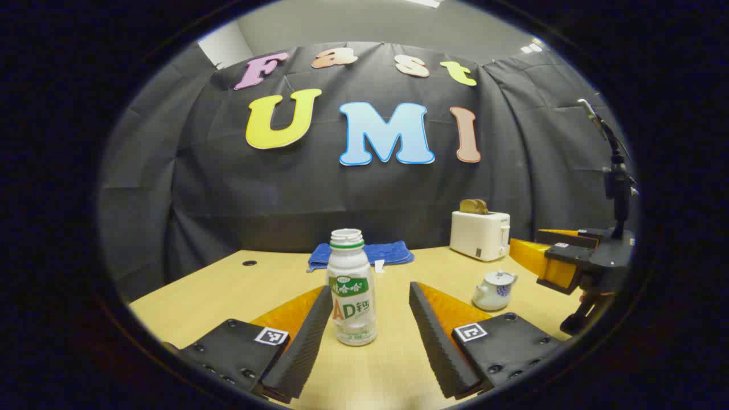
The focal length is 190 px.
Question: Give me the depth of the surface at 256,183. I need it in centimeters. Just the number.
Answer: 63.0

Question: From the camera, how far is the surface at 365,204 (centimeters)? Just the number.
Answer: 65.9

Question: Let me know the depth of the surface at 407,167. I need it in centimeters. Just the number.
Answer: 66.4

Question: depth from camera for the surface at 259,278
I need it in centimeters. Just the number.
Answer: 40.6

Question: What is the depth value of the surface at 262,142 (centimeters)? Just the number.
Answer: 60.4

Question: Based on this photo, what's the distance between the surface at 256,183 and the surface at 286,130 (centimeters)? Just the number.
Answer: 26.9

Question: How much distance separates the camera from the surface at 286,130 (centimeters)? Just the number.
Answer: 60.8

